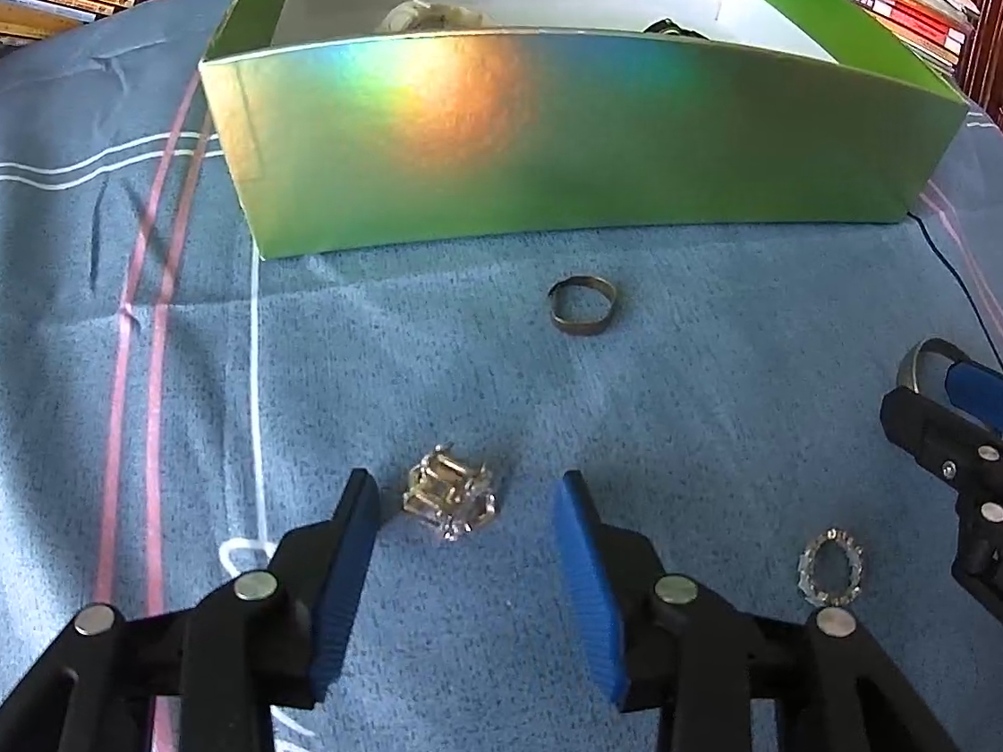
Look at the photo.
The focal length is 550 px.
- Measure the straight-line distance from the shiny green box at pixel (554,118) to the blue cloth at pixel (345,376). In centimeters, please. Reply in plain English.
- Estimated: 9cm.
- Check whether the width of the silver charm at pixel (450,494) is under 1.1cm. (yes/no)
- no
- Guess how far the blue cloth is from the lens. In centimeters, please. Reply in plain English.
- Estimated at 15cm.
